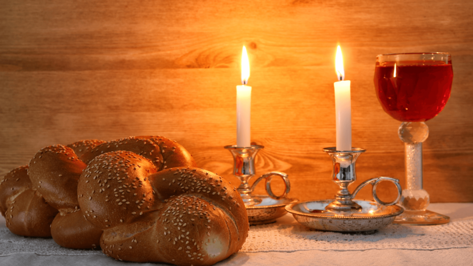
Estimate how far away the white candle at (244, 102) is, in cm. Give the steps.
Edge pixels: (244, 46), (243, 147)
Actual size ~ 12.6 cm
Size in the image = sqrt((244 - 243)**2 + (147 - 46)**2) = 101 px
Focal length ~ 1020 px
Distance from the camera = focal length * actual size / size in the image = 1020 * 12.6 / 101 = 127.2 cm
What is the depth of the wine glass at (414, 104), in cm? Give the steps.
Edge pixels: (413, 53), (413, 224)
Actual size ~ 20.9 cm
Size in the image = 224 - 53 = 171 px
Distance from the camera = focal length * actual size / size in the image = 1020 * 20.9 / 171 = 124.7 cm
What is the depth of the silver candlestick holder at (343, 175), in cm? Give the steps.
Edge pixels: (285, 209), (403, 209)
Actual size ~ 14.0 cm
Size in the image = 403 - 285 = 118 px
Distance from the camera = focal length * actual size / size in the image = 1020 * 14.0 / 118 = 121.0 cm
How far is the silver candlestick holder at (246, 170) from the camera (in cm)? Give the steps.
Edge pixels: (236, 145), (264, 223)
Actual size ~ 10.4 cm
Size in the image = sqrt((264 - 236)**2 + (223 - 145)**2) = 83 px
Distance from the camera = focal length * actual size / size in the image = 1020 * 10.4 / 83 = 127.8 cm
